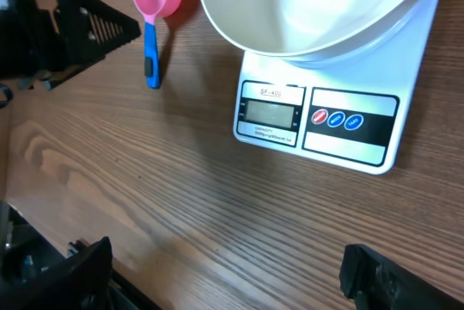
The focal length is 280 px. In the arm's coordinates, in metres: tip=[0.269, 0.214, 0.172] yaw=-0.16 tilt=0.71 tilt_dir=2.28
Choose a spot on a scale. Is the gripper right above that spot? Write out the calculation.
Scale: pixel (324, 114)
Going straight down, the gripper lands at: (345, 195)
Offset right in the image ≈ -0.012 m
Offset up in the image ≈ 0.070 m
Image right, in the arm's axes = (cos(yaw), sin(yaw)) = (cos(-0.16), sin(-0.16)) = (0.987, -0.159)
Image up, in the arm's axes = (-sin(yaw), cos(yaw)) = (0.159, 0.987)
Move = offset right × image right + offset up × image up = -0.012 × (0.987, -0.159) + 0.070 × (0.159, 0.987) = (-0.001, 0.071) m
Target = tip + move = (0.269, 0.214) + (-0.001, 0.071) = (0.268, 0.285) m
Length of the move = √((-0.001)² + 0.071²) = 0.071 m
Lined up (within 0.02 m)? 0.071 ≥ 0.02, so no
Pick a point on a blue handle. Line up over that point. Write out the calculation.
Blue handle: pixel (150, 38)
Going straight down, the gripper lands at: (345, 195)
Offset right in the image ≈ -0.234 m
Offset up in the image ≈ 0.187 m
Image right, in the arm's axes = (cos(yaw), sin(yaw)) = (cos(-0.16), sin(-0.16)) = (0.987, -0.159)
Image up, in the arm's axes = (-sin(yaw), cos(yaw)) = (0.159, 0.987)
Move = offset right × image right + offset up × image up = -0.234 × (0.987, -0.159) + 0.187 × (0.159, 0.987) = (-0.201, 0.222) m
Target = tip + move = (0.269, 0.214) + (-0.201, 0.222) = (0.068, 0.436) m
Length of the move = √((-0.201)² + 0.222²) = 0.299 m
Already lined up (within 0.02 m)? 0.299 ≥ 0.02, so no
